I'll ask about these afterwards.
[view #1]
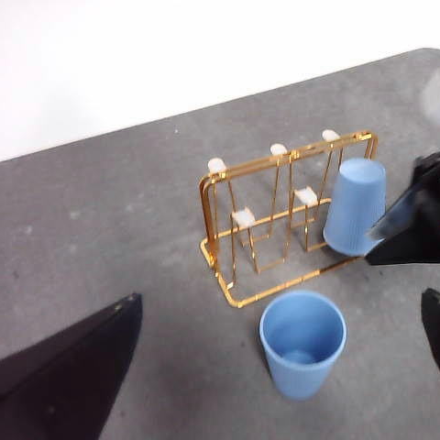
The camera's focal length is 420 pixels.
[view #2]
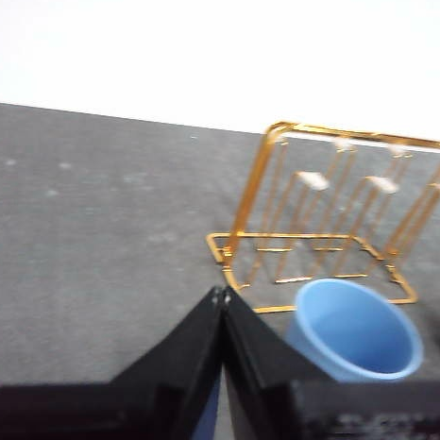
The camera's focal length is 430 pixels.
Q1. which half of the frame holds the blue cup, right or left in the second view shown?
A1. Right.

